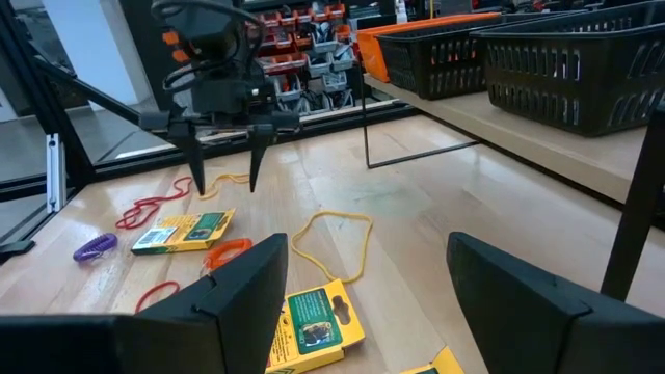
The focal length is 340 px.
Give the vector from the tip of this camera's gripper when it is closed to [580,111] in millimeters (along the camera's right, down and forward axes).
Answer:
(120, -60, 69)

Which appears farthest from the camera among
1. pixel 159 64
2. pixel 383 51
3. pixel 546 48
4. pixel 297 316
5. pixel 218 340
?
pixel 159 64

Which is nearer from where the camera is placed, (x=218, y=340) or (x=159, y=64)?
(x=218, y=340)

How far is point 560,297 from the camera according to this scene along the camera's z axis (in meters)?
0.064

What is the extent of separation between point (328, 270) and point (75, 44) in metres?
5.298

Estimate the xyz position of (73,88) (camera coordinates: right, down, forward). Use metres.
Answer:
(-0.473, -0.183, 0.605)

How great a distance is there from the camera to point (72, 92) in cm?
61.1

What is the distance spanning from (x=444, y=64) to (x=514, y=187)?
0.238m

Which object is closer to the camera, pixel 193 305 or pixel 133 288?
pixel 193 305

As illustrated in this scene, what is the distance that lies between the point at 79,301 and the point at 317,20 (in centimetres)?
245.0

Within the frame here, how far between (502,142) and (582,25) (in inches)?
5.13

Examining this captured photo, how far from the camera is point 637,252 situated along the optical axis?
0.478ft

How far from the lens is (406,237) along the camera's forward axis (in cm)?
37.7

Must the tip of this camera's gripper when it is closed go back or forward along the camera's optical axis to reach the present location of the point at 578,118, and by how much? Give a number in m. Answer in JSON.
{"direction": "forward", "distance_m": 0.073}

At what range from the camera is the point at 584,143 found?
17.9 centimetres

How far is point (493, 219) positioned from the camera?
0.384 meters

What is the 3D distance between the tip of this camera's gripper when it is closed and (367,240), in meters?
0.277

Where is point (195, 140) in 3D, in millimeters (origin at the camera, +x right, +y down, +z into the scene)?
(-164, -58, 398)

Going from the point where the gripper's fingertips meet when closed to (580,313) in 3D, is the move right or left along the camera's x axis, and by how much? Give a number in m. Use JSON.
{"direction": "right", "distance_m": 0.032}

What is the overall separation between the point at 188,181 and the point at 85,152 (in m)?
0.239

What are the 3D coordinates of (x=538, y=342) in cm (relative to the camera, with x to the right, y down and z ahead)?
(4.0, 3.0, 6.6)

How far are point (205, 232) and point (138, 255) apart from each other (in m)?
0.087

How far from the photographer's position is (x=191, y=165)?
405mm

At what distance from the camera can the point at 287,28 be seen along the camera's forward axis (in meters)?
2.383

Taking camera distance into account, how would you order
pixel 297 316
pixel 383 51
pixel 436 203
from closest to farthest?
pixel 297 316
pixel 383 51
pixel 436 203

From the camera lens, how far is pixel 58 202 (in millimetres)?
580

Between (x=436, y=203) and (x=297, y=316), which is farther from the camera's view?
(x=436, y=203)
